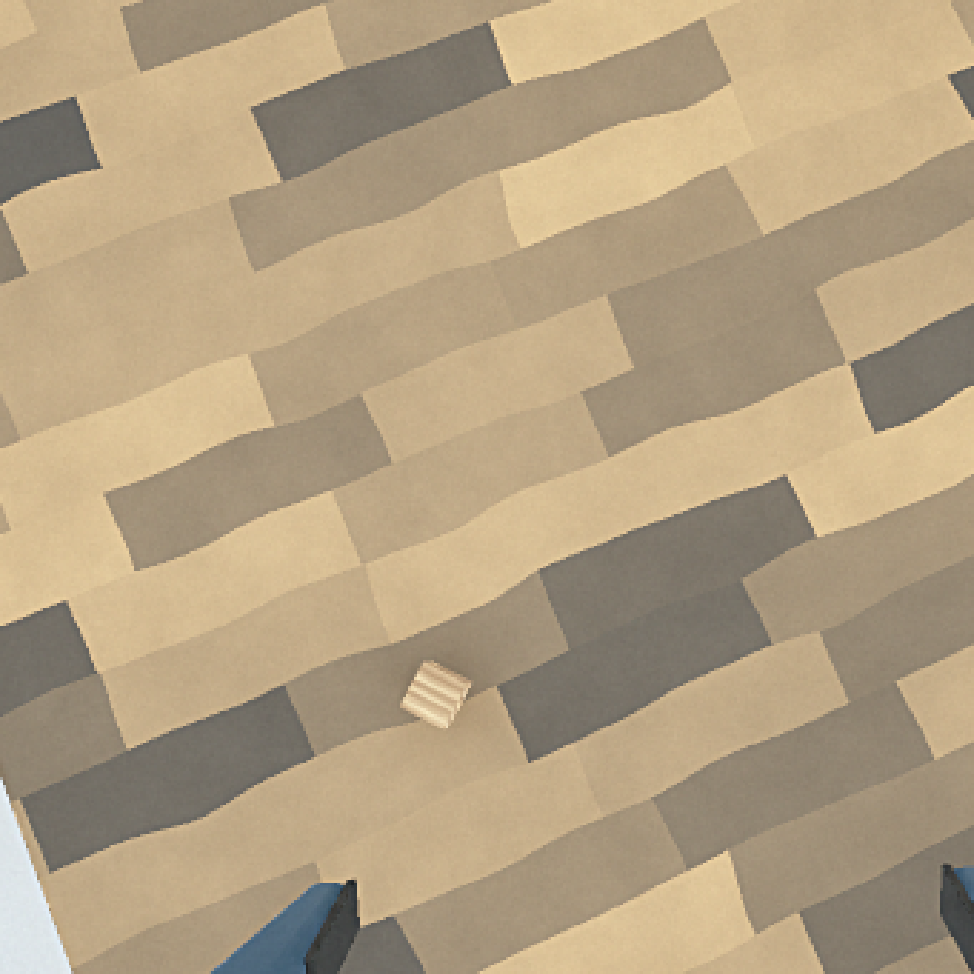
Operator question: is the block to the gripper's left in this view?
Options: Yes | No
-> Yes
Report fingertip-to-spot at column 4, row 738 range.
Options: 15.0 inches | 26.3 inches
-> 15.0 inches
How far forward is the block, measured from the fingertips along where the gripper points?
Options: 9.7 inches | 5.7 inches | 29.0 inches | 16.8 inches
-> 9.7 inches
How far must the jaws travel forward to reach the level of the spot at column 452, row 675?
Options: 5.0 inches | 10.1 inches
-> 10.1 inches
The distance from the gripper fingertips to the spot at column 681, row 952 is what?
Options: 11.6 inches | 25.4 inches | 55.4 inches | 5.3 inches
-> 11.6 inches
